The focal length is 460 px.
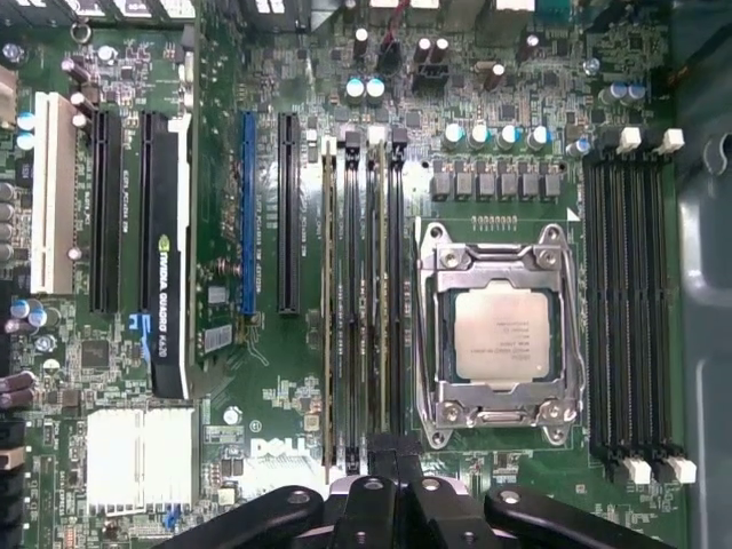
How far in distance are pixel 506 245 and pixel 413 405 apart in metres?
0.085

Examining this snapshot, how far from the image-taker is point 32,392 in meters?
0.199

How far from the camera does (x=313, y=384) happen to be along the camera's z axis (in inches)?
8.08

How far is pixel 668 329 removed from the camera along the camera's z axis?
0.693 feet

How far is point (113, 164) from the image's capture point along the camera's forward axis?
202mm

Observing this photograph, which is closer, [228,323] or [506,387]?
[228,323]

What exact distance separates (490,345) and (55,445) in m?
0.198

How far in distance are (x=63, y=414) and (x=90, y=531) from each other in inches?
2.08

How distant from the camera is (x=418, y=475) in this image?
0.404 ft

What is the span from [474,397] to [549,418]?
37 mm

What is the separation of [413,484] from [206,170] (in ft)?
0.367

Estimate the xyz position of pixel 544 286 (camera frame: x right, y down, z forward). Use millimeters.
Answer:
(82, 2, 206)

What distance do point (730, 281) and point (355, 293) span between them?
16.4 cm

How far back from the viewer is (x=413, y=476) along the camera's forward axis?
0.402 ft

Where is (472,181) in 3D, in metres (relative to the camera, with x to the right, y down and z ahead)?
(0.051, -0.047, 0.211)

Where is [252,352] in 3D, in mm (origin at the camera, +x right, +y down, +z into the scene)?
(-51, 32, 205)

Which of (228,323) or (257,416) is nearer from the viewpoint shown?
(228,323)

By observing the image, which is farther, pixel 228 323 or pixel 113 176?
pixel 113 176

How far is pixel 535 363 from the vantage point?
0.204 meters

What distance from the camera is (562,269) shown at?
21.1 centimetres

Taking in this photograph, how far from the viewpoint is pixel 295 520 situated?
0.312 ft
